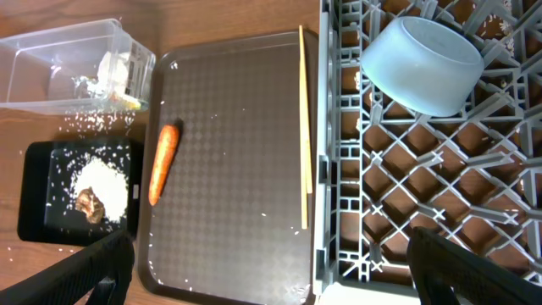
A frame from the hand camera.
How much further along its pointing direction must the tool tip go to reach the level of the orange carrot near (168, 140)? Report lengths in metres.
0.337 m
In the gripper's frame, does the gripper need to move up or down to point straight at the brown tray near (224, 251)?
down
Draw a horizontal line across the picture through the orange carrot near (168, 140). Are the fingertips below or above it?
below
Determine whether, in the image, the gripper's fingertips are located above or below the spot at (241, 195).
below
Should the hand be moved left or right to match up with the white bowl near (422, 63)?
right
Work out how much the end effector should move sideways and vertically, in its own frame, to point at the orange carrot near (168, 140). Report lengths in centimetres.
left 16.4 cm, then down 9.7 cm
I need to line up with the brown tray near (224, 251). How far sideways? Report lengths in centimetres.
left 6.7 cm
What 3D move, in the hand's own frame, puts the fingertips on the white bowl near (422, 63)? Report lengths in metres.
right 0.136 m, then up 0.041 m, then forward 0.183 m
